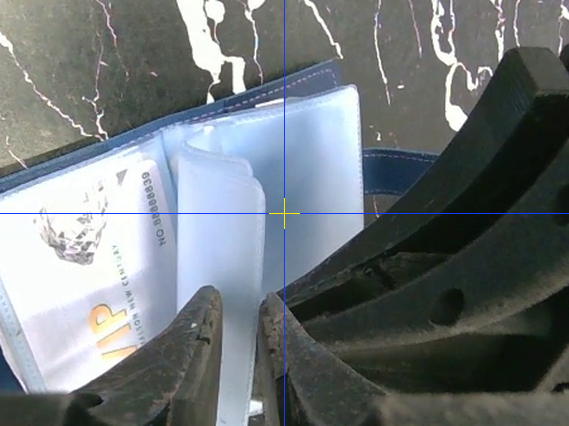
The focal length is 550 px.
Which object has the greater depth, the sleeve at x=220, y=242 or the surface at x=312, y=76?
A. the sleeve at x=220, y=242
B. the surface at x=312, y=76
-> B
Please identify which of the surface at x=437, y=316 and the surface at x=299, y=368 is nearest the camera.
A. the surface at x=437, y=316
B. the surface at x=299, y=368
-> B
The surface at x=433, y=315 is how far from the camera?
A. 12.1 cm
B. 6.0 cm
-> A
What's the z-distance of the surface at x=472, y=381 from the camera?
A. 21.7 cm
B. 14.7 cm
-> B
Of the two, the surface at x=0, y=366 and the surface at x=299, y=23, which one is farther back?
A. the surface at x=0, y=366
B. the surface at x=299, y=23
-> B
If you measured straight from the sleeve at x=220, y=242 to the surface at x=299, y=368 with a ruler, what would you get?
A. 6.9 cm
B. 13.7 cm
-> A
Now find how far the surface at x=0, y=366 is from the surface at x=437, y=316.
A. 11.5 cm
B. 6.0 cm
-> A
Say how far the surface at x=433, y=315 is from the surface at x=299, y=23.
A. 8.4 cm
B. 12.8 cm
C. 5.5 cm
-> B
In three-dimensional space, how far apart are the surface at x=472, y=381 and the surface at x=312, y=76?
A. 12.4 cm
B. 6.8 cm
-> A
